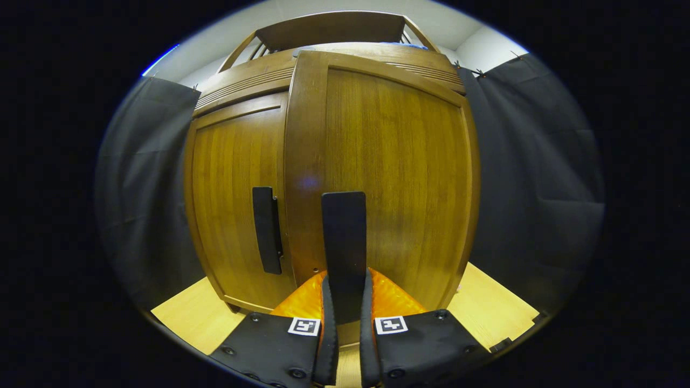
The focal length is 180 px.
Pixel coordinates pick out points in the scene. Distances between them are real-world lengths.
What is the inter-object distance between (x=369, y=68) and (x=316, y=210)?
5.37 inches

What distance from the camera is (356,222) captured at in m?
0.10

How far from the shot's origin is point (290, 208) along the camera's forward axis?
9.6 centimetres

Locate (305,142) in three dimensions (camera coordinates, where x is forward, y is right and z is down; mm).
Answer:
(93, -24, -37)

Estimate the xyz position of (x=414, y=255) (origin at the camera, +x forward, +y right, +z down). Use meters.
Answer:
(0.139, 0.062, 0.059)

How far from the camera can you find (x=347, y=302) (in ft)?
0.30

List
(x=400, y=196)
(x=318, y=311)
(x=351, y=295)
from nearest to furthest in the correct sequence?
1. (x=318, y=311)
2. (x=351, y=295)
3. (x=400, y=196)

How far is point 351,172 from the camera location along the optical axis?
0.11 m

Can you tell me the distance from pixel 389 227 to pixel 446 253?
0.08m

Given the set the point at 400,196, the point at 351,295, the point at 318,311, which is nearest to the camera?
the point at 318,311

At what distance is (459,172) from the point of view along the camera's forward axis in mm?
140

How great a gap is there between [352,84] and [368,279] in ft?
0.50

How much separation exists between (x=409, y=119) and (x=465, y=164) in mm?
79

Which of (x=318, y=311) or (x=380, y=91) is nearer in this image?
(x=318, y=311)

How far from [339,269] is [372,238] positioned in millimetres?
44

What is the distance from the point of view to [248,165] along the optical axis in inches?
5.94

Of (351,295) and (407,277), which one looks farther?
(407,277)

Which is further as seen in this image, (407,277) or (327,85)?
(407,277)

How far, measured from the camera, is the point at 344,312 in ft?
0.29

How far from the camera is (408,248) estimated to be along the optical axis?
136mm

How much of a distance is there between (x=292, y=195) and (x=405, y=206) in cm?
8.5

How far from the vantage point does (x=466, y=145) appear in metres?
0.14

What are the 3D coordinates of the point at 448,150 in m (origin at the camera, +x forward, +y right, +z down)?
(0.134, 0.095, -0.050)
